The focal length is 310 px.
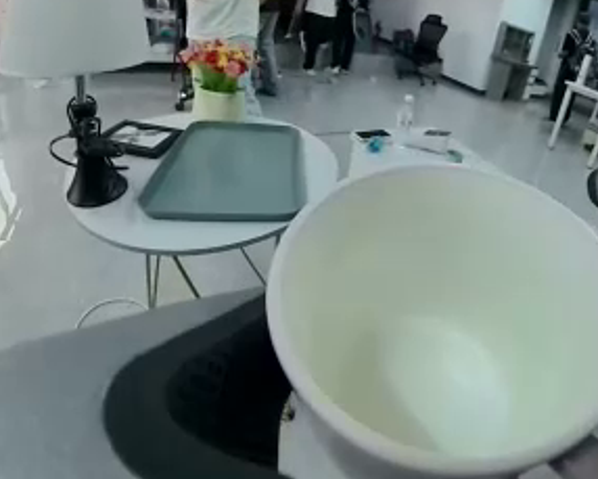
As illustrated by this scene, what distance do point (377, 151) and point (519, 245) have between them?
1.172m

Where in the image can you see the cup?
(458, 323)

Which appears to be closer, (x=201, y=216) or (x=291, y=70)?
(x=201, y=216)

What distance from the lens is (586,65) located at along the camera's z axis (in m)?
1.738

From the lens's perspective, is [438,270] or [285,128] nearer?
[438,270]

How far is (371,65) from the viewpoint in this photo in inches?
165.19

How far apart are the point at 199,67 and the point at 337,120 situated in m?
2.126

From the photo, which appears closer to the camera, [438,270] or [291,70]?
[438,270]

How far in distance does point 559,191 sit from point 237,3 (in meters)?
2.445

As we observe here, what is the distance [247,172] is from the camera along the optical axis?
1.888 feet

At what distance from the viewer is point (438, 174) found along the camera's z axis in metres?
0.095

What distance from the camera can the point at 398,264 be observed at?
0.108 m

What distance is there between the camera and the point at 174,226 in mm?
459

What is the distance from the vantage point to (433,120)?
2.868 metres

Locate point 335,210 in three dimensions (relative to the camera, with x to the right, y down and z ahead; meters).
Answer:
(0.011, -0.009, 0.102)

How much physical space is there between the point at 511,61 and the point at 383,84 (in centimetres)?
205.9

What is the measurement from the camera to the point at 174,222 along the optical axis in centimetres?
46.6

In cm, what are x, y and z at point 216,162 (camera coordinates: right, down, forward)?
(-15.3, -13.1, 60.0)
